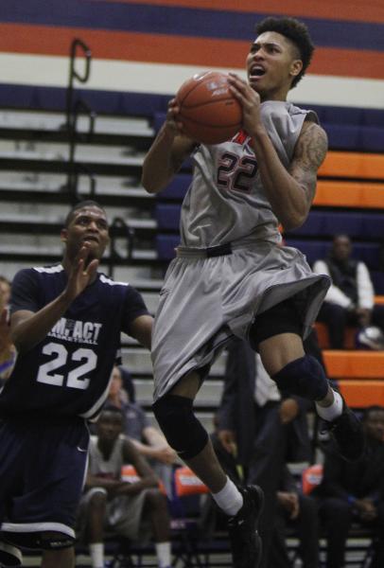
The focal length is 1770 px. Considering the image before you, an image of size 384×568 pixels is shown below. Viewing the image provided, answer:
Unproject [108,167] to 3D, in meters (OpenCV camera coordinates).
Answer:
(-0.81, -1.14, 17.24)

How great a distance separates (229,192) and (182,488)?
18.4 ft

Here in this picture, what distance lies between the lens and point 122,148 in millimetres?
17560

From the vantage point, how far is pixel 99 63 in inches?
719

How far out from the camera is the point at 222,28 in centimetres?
1895

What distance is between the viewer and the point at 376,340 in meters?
15.2

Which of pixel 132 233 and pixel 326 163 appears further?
pixel 326 163

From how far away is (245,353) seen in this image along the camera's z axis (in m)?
10.6

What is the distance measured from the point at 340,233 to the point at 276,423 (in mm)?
6754

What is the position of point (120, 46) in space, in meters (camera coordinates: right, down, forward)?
(-0.75, -2.48, 18.52)

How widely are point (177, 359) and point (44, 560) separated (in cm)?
131

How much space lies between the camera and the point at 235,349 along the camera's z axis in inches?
420

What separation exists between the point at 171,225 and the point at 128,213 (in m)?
0.61

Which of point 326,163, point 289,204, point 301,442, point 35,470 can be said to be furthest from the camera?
point 326,163

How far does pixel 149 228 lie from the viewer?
16.7 m

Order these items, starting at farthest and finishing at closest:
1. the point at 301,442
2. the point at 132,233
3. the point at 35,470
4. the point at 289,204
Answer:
the point at 132,233, the point at 301,442, the point at 35,470, the point at 289,204

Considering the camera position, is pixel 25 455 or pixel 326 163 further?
pixel 326 163

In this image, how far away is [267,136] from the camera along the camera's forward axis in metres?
5.91

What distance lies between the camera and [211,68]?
1851 cm

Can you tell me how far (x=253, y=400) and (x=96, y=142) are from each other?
24.1 feet

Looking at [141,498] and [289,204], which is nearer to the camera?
[289,204]

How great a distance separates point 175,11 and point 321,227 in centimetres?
326

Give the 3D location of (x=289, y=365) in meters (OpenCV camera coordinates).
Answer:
(0.34, 0.28, 6.15)
